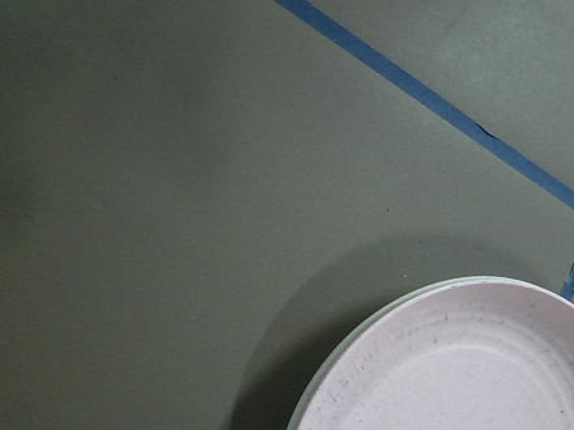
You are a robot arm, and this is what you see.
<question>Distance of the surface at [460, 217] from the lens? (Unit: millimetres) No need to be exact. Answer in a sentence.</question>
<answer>The range from the camera to the surface at [460, 217] is 345mm.</answer>
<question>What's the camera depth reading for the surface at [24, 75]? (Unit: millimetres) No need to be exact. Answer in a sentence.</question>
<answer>The range from the camera to the surface at [24, 75] is 283mm.</answer>
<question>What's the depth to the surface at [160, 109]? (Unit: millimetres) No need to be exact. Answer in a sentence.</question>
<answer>Looking through the camera, the surface at [160, 109] is about 300mm away.</answer>
